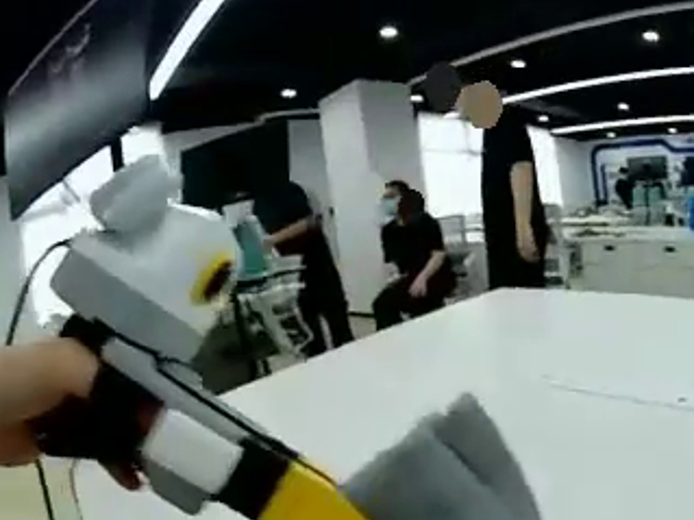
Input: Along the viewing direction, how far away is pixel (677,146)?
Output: About 505.9 cm
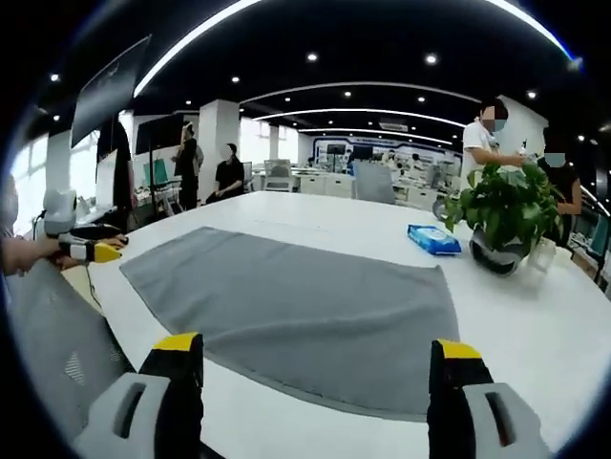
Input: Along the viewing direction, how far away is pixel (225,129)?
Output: About 352.7 cm
